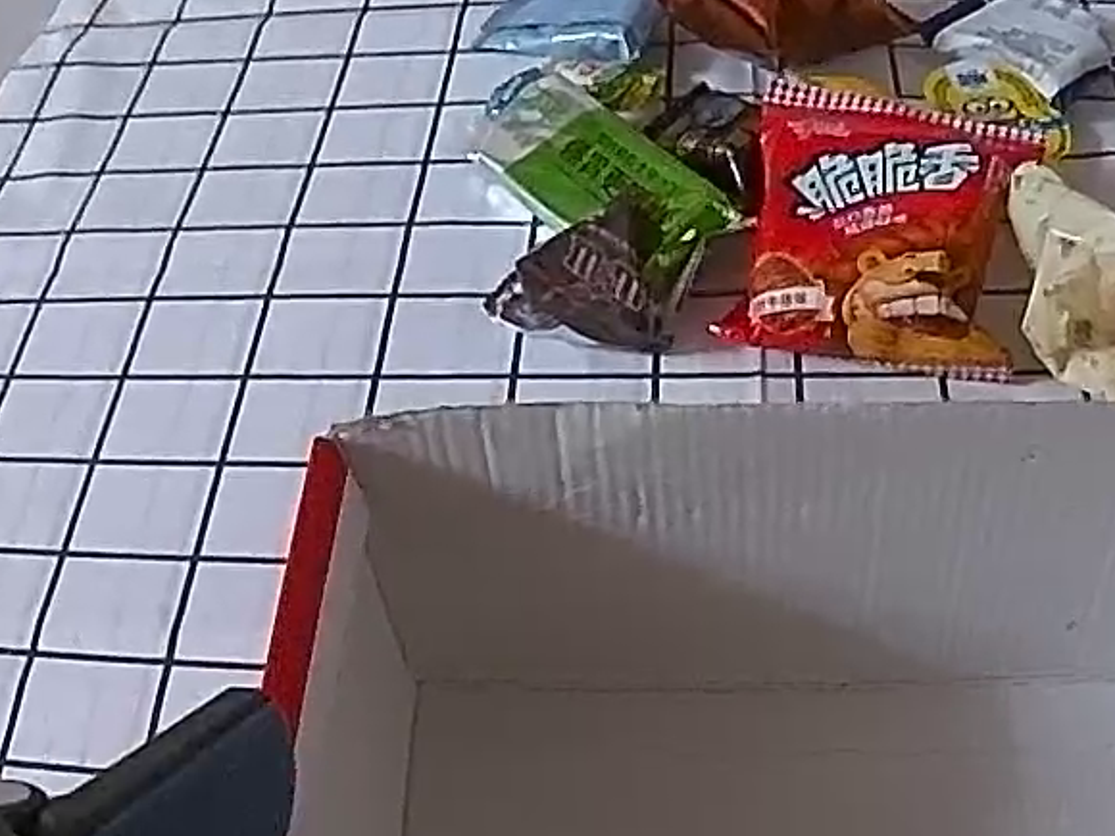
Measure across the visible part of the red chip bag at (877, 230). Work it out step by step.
True span ~ 7.8 cm
Edge pixels: (759, 209), (990, 251)
Apparent span = sqrt((990 - 759)**2 + (251 - 209)**2) = 235 px
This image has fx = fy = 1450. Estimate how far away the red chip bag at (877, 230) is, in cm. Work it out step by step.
Distance = focal length * true span / apparent span = 1450 * 7.8 / 235 = 48.1 cm
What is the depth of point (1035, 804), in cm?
36.5
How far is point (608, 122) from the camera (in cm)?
51.9
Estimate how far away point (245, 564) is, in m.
0.42
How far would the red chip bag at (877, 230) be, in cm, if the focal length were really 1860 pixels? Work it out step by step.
Distance = focal length * true span / apparent span = 1860 * 7.8 / 235 = 61.7 cm
